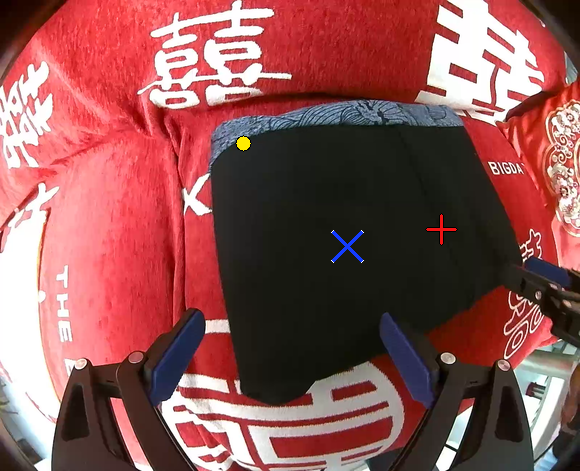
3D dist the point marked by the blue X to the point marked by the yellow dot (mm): 98
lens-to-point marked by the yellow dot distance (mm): 140
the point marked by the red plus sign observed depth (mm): 135
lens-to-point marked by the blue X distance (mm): 130
